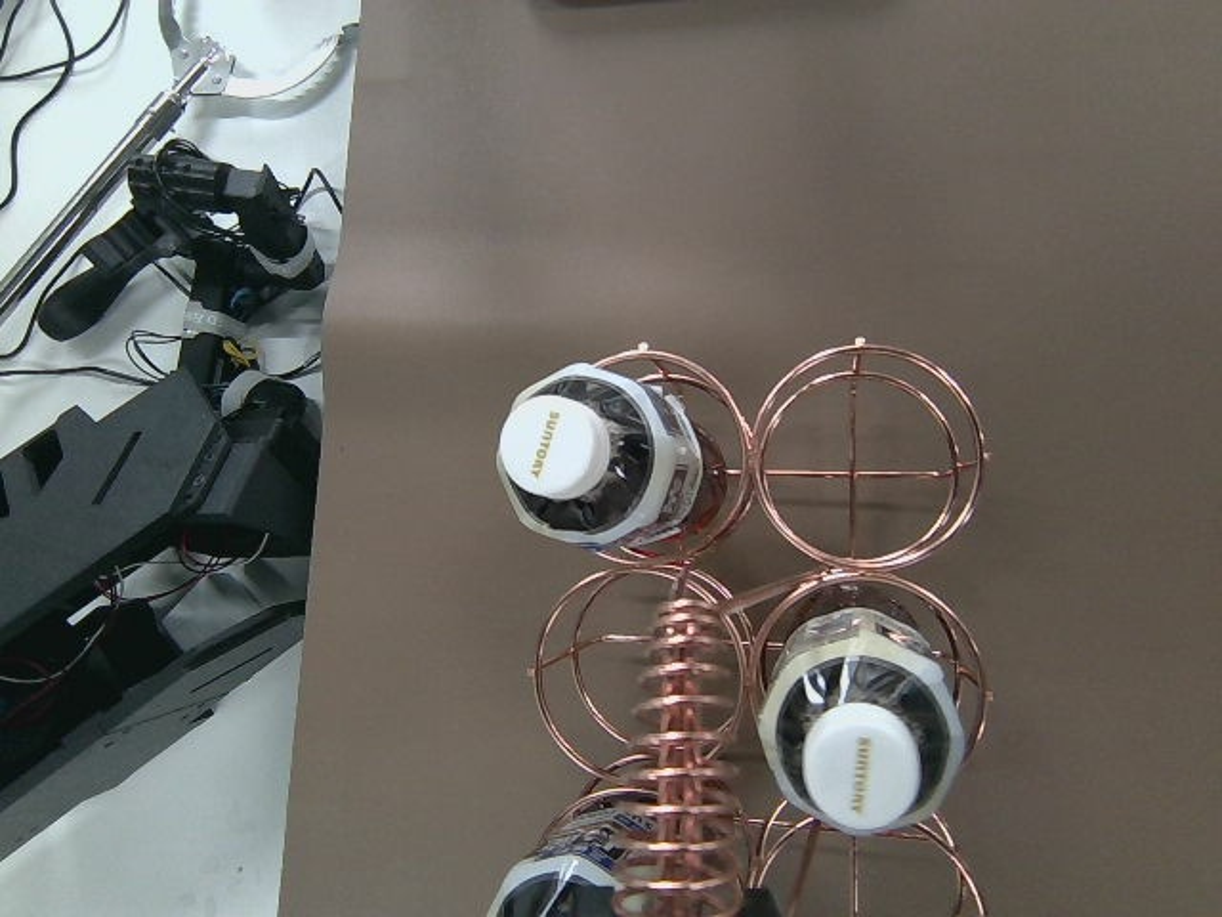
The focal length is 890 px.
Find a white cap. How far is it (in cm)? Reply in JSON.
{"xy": [554, 449], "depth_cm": 29.5}
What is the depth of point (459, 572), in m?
0.51
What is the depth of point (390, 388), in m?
0.52
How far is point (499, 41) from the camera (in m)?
0.52
